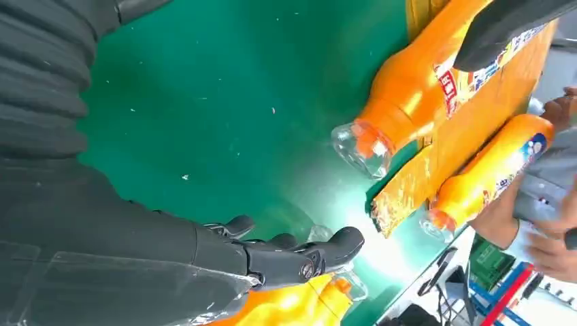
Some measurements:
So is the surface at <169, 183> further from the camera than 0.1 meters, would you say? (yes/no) Yes
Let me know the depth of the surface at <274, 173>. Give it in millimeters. About 289 millimeters
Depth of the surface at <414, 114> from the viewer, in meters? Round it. About 0.28 meters
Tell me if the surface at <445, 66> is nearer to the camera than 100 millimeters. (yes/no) No
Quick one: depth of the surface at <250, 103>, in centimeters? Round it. About 24 centimeters
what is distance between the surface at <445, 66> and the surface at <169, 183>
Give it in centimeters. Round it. About 27 centimeters
